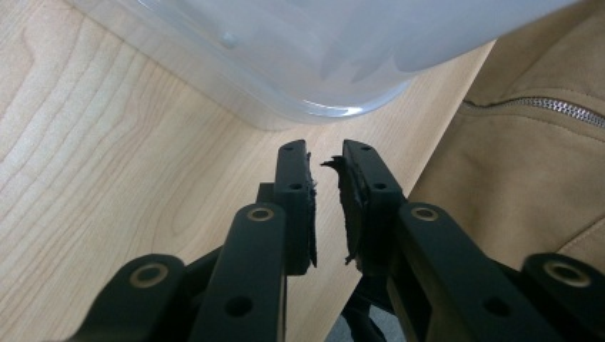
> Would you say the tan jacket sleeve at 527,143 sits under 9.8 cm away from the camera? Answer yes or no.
no
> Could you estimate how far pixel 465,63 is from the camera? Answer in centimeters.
24 cm
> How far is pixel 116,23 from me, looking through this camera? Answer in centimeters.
18 cm
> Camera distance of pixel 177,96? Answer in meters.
0.19 m
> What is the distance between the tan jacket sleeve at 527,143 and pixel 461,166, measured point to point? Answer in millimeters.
44 mm
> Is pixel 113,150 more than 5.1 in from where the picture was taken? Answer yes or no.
yes
